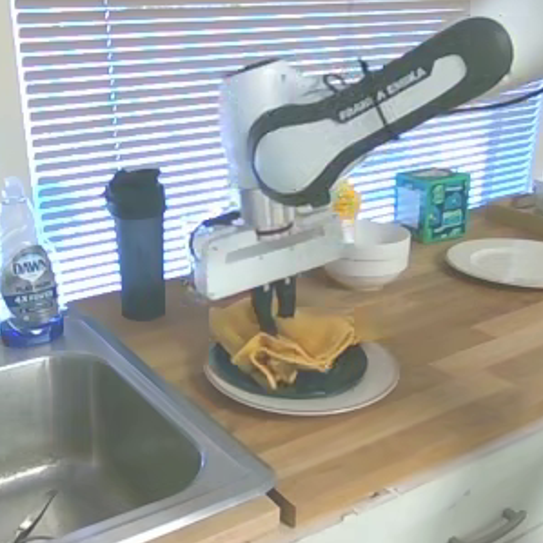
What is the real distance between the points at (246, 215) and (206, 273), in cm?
8.3
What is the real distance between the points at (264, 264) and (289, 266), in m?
0.038
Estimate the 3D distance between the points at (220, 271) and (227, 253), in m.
0.023
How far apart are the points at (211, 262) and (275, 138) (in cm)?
19.6
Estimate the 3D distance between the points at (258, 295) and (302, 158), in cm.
25.9
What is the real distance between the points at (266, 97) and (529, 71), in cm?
26.6
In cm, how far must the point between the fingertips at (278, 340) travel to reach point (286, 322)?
3.1
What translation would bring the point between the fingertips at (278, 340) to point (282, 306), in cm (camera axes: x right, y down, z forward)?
0.0, -4.5, -3.1
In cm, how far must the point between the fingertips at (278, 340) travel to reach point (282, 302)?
5.9
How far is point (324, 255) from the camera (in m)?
0.917
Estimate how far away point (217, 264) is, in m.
0.856
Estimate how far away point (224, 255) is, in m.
0.857
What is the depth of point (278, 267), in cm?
89.5
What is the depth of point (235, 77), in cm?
78.8
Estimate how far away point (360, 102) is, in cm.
65.2
